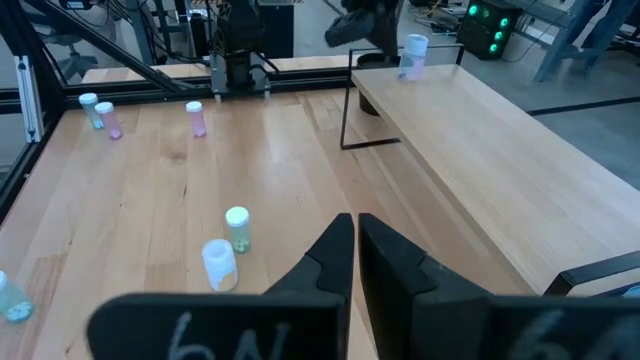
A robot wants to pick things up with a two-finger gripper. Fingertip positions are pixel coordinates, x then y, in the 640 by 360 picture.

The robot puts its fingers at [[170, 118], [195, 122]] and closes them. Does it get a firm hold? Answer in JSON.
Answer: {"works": false, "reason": "finger_hits_object"}

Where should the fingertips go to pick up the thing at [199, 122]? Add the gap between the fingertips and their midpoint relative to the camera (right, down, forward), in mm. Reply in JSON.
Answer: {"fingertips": [[185, 119], [209, 120]], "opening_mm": 43, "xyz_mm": [-226, -106, 587]}

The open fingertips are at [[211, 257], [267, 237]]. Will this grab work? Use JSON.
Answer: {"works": false, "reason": "finger_hits_object"}

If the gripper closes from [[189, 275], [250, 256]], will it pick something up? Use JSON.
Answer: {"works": true}

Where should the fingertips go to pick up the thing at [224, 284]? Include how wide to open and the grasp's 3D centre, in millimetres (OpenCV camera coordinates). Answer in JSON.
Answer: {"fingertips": [[197, 274], [243, 259]], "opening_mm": 52, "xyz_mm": [-114, 101, 368]}

